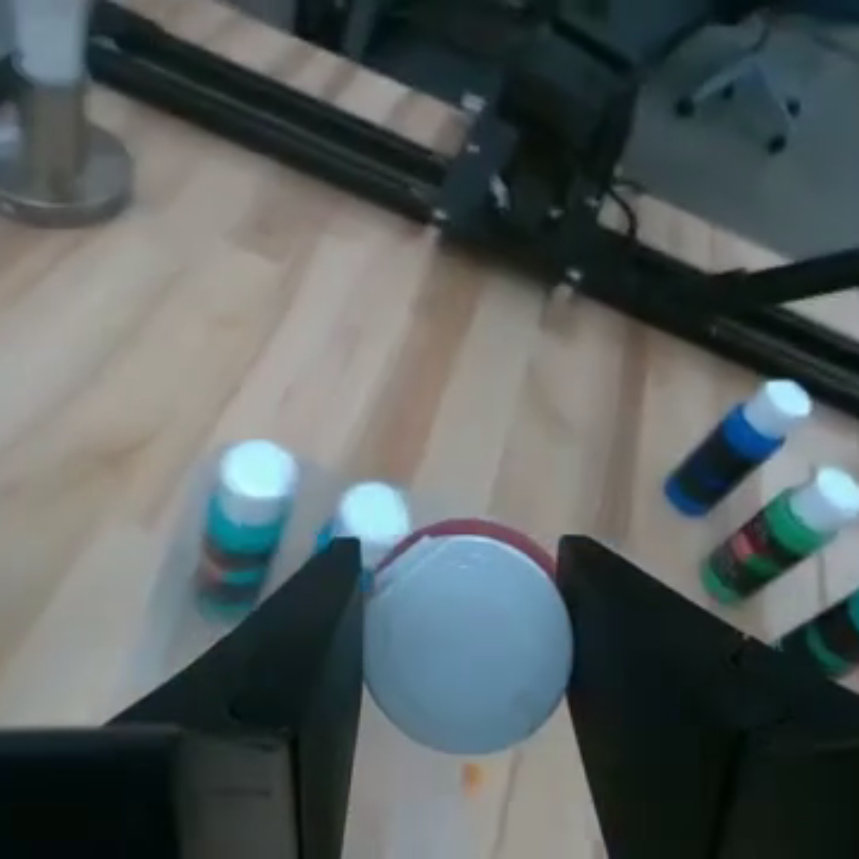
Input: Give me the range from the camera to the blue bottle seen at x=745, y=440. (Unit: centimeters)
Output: 43
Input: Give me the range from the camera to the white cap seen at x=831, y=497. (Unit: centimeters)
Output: 38
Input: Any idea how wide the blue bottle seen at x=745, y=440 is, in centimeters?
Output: 3
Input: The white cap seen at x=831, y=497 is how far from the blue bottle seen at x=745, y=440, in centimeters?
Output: 6
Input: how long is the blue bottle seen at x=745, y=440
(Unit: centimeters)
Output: 10
